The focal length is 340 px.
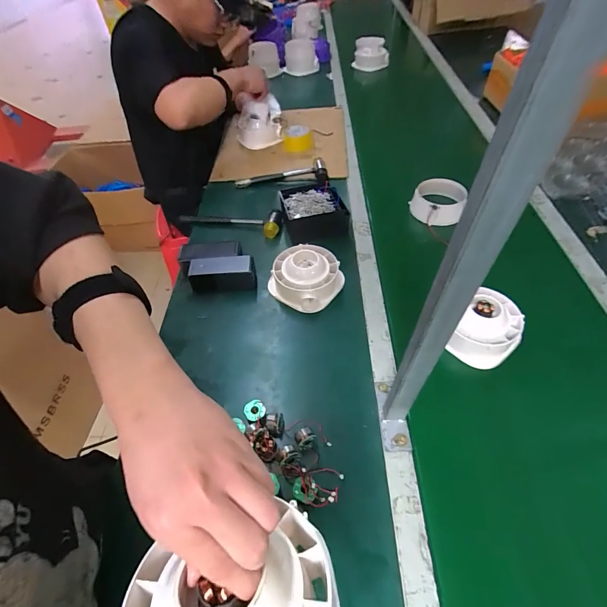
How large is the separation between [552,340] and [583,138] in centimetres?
73.1

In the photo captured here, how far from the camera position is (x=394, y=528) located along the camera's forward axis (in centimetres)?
44.3

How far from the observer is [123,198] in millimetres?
1536

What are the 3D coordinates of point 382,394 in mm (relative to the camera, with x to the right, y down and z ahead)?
(126, 147, 554)

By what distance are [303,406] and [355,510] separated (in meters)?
0.160

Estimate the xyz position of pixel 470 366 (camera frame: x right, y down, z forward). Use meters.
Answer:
(0.286, 0.108, 0.596)

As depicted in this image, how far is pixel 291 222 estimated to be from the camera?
0.771m

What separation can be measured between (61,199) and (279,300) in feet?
1.453

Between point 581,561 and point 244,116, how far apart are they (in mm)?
1222

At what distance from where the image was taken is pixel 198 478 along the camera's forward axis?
0.611 feet

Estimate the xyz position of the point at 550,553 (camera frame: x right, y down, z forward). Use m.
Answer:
(0.333, 0.338, 0.468)

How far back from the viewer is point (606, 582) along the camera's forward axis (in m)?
0.439

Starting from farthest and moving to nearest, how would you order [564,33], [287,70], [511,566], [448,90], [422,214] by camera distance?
[287,70]
[448,90]
[422,214]
[511,566]
[564,33]

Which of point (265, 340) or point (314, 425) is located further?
point (265, 340)

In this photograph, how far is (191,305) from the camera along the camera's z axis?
689mm

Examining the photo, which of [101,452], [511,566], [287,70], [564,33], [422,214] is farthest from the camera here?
[287,70]

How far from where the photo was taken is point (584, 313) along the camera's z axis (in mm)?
623

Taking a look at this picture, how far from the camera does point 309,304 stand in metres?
0.671

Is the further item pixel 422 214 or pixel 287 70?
pixel 287 70

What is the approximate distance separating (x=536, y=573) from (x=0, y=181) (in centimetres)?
73.3

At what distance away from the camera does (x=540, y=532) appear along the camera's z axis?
1.580 feet

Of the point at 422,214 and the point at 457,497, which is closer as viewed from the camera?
the point at 457,497

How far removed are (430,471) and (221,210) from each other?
2.324 ft
